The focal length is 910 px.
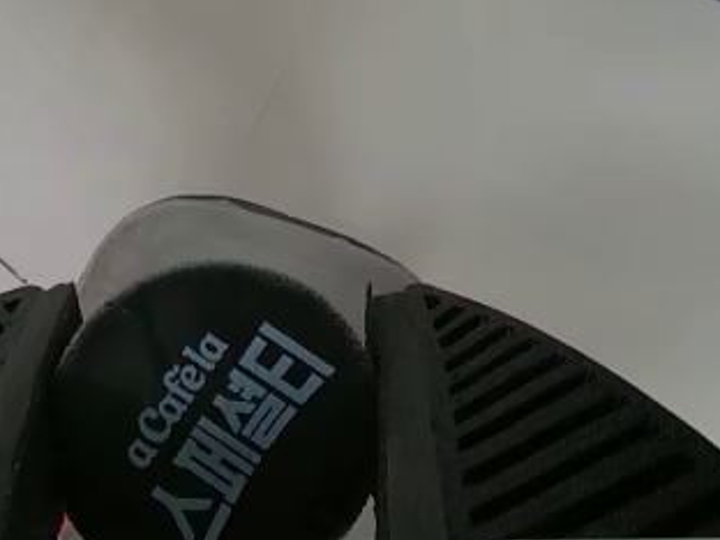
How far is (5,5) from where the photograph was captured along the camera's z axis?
0.928ft

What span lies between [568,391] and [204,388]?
0.039m

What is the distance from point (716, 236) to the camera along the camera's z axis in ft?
0.954

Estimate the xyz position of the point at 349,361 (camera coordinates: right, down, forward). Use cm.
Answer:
(-0.1, 1.0, 10.1)

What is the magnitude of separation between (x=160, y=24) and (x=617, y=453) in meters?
0.238

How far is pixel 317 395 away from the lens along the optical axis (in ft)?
0.330

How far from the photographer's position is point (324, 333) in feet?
0.331

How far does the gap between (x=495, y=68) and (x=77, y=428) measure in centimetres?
22.2

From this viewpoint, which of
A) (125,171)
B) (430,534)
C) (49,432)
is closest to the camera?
(430,534)

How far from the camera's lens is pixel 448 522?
78mm

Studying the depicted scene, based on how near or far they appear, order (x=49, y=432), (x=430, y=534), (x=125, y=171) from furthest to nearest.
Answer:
(x=125, y=171) → (x=49, y=432) → (x=430, y=534)

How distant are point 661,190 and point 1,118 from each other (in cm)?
20.9

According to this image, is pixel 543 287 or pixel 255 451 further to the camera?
pixel 543 287

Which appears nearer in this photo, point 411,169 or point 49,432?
point 49,432

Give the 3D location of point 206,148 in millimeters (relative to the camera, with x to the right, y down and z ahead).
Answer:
(-48, -38, 282)

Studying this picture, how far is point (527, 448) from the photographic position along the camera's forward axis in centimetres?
8.7

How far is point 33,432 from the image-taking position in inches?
3.56

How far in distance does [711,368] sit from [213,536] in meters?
0.223

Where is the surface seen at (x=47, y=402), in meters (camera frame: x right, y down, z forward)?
(-0.035, 0.015, 0.099)

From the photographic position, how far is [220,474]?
0.100 metres

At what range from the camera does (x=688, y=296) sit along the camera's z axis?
288 mm

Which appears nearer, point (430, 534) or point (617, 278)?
point (430, 534)

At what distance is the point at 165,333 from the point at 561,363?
4.3 centimetres
